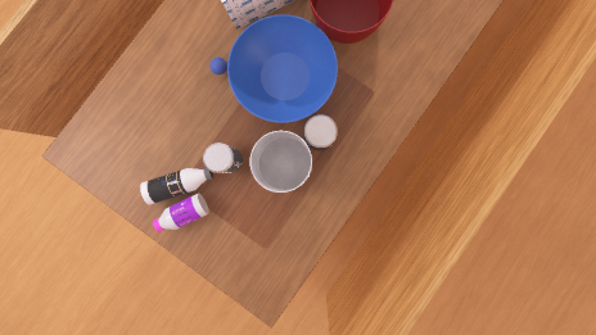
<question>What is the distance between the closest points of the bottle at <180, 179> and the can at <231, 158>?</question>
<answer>1.2 cm.</answer>
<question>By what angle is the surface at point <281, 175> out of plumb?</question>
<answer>90 deg.</answer>
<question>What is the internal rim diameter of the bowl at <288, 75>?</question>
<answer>24.7 cm.</answer>
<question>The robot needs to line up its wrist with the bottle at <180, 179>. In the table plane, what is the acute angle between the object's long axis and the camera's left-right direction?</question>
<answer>18 deg.</answer>
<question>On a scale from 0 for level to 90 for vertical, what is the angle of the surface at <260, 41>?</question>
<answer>49 deg.</answer>
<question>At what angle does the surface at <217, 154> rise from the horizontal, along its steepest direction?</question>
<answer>0 deg.</answer>
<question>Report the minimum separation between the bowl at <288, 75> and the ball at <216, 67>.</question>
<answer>3.9 cm.</answer>
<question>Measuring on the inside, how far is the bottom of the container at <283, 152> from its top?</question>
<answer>13.0 cm.</answer>
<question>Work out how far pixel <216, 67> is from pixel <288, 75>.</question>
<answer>17.4 cm.</answer>
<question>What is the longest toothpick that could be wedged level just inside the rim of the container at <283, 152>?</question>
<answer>12.7 cm.</answer>
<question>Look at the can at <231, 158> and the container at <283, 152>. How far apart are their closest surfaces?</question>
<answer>3.9 cm.</answer>
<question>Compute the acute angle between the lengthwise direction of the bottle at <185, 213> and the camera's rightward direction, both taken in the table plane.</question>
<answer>26 deg.</answer>
